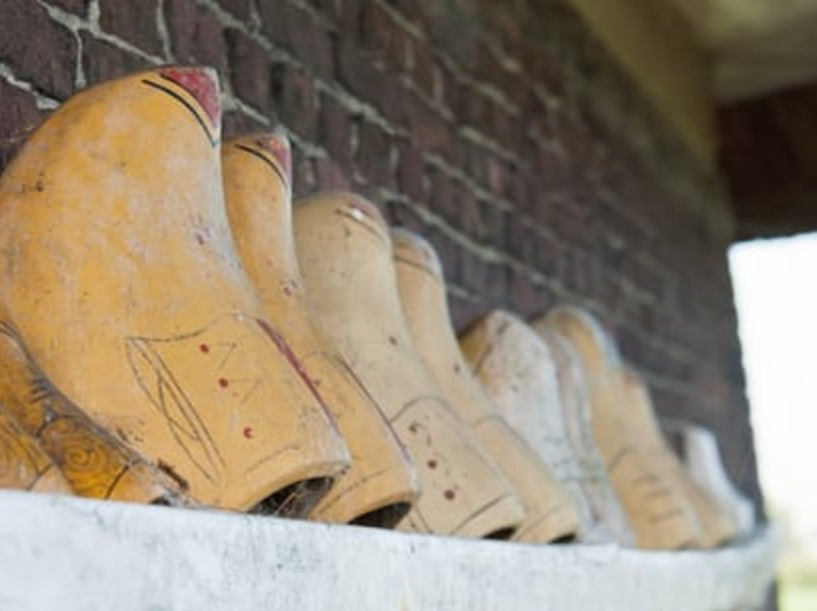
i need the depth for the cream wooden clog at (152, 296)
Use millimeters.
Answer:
975 mm.
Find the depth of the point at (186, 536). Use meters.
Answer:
Somewhere near 0.840 m.
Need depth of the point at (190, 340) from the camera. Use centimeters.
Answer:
Its depth is about 97.0 cm.
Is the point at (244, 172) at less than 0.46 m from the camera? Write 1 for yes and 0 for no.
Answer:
0
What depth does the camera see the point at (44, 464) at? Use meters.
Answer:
The camera is 0.885 m from the point at (44, 464).
